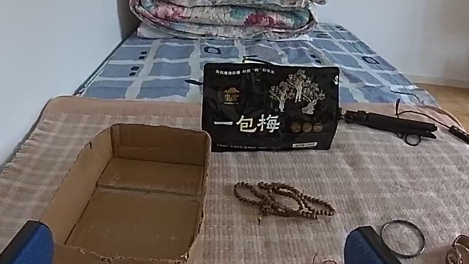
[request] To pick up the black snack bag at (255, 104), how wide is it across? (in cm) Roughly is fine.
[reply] I'd estimate 15 cm.
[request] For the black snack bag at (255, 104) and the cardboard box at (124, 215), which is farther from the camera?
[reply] The farther one is the black snack bag.
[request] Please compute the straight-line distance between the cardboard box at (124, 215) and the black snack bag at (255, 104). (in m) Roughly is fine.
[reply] ~0.28 m
